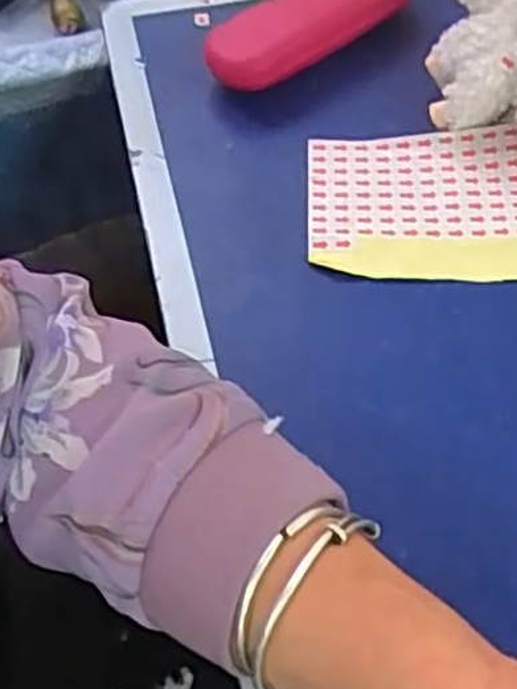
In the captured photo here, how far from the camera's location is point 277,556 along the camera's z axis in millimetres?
291

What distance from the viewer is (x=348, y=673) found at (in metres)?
0.27

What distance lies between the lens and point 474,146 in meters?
0.47

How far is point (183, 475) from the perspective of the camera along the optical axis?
307 mm

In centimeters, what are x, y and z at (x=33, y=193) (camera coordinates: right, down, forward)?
(-16.2, -11.0, 62.7)

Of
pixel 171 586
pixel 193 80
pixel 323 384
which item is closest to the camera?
pixel 171 586

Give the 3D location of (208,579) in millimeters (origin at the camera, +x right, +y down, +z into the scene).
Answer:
(-16, 79, 295)

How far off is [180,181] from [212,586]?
0.798ft

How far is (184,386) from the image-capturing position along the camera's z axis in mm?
333

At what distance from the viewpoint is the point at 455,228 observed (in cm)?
44.3

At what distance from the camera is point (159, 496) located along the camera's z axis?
305 millimetres

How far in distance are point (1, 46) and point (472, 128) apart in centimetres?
31.3

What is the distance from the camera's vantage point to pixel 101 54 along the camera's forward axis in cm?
55.2

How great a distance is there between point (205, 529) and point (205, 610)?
2.9 cm

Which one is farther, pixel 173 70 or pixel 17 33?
pixel 17 33

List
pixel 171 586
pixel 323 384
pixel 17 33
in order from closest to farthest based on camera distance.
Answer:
pixel 171 586 → pixel 323 384 → pixel 17 33

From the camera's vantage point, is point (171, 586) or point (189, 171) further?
point (189, 171)

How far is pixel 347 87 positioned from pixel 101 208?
248 millimetres

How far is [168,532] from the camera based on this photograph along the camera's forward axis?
0.30 m

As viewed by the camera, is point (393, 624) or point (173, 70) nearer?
point (393, 624)

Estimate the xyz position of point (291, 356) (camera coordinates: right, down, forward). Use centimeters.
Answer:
(1.6, 0.5, 40.4)

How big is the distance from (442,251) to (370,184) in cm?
5.9

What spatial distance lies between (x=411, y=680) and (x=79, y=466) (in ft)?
0.46
